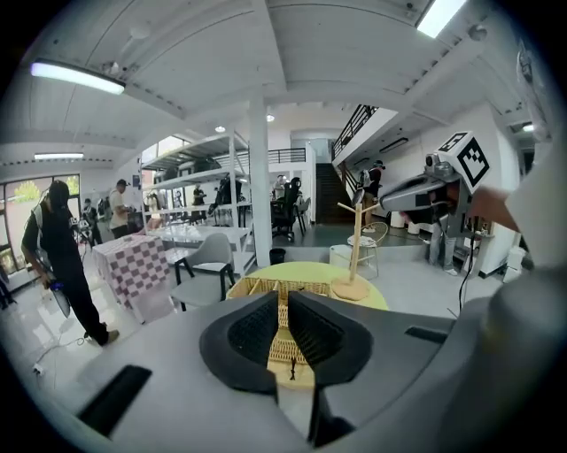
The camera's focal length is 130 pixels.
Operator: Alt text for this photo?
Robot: A fisheye view past black gripper fingers shows a bright, white-walled workspace with people, tables and shelving.
Operator: How far is pixel x=261, y=256 from me, looking through this camera in m?
Robot: 2.0 metres
Operator: Camera-to-pixel x=309, y=259 range in m?
Robot: 2.1 metres
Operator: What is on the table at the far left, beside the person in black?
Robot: A checkered tablecloth
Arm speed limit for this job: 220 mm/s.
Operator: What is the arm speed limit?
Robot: 220 mm/s
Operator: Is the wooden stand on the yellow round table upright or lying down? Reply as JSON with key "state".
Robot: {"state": "upright"}
Operator: The grey chair at x=208, y=257 closer than the point at x=265, y=286? Answer yes or no.
Robot: no
